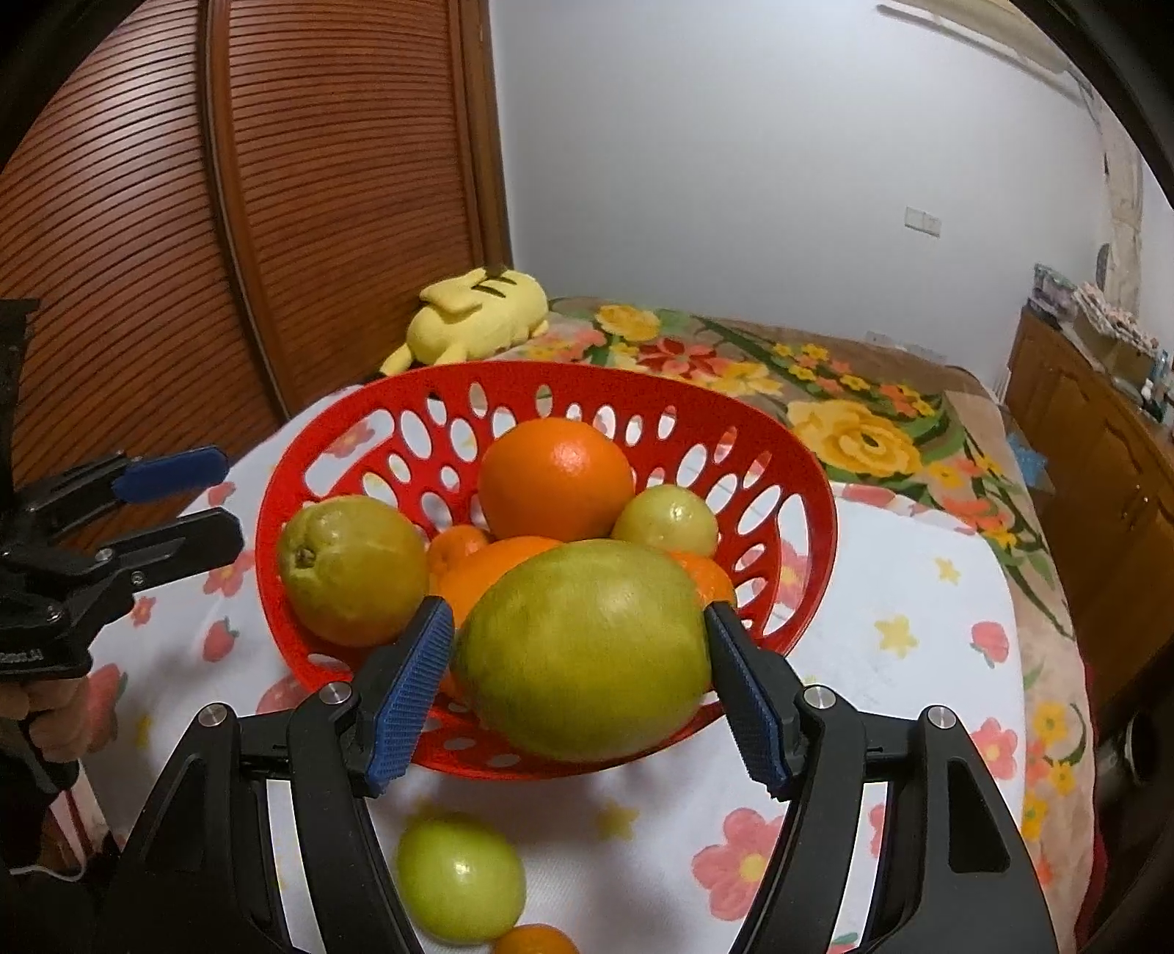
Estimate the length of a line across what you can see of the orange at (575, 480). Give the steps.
Real size: about 8.0 cm
Edge pixels: (479, 475), (633, 484)
Apparent size = sqrt((633 - 479)^2 + (484 - 475)^2) = 154 px
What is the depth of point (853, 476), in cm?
71.8
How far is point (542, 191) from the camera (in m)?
1.856
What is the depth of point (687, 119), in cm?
137.8
